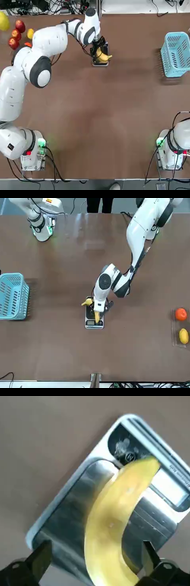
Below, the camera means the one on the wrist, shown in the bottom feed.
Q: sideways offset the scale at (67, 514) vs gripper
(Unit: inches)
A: 1.5in to the left.
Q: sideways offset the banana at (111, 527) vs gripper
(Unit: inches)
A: 0.5in to the right.
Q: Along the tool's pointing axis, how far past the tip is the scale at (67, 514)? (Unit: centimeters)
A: Around 2.9cm.
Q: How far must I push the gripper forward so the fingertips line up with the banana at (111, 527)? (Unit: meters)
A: Around 0.006m.
